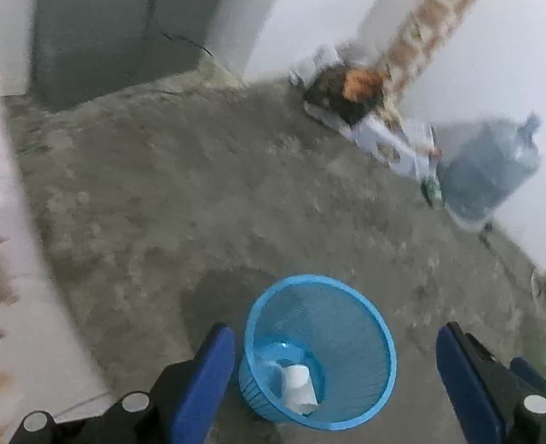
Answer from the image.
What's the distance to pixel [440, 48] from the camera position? About 47.0 inches.
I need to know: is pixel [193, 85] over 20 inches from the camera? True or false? True.
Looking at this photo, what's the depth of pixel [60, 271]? About 25.4 inches.
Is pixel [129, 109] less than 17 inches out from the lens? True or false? False.
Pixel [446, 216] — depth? About 48.1 inches.
